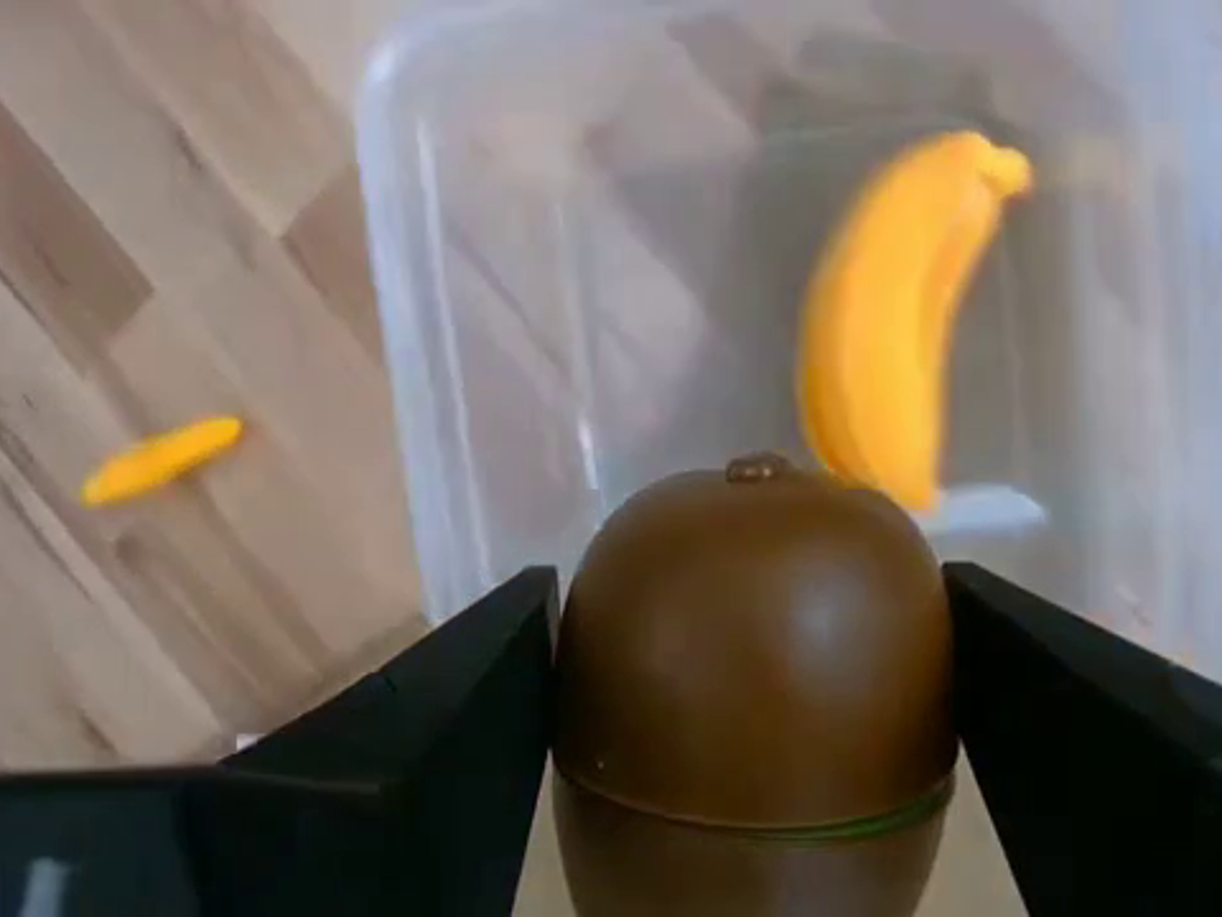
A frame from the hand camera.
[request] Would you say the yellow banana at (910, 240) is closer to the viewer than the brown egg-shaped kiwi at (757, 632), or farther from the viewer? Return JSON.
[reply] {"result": "farther"}
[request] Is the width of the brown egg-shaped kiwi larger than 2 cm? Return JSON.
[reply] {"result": true}
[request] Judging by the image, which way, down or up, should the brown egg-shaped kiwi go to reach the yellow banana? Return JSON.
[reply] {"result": "up"}
